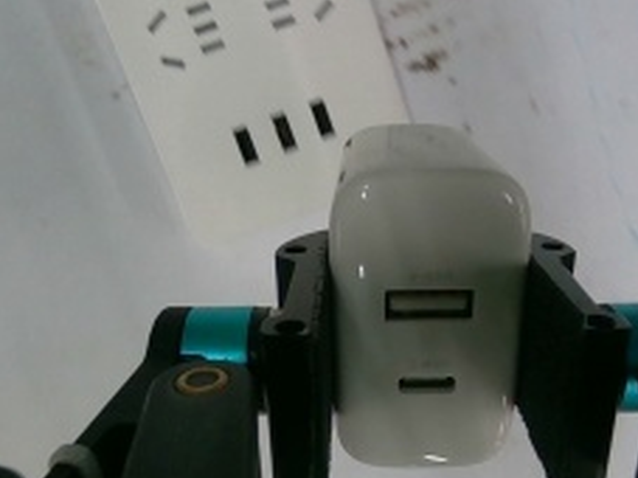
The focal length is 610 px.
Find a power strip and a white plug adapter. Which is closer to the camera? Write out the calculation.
Power strip: at (243, 23), depth ~ 20.4 cm
White plug adapter: at (428, 209), depth ~ 9.4 cm
Depths: 9.4 < 20.4
Closer to the camera: white plug adapter
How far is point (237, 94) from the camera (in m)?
0.21
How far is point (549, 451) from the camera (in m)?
0.09
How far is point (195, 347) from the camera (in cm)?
8.9
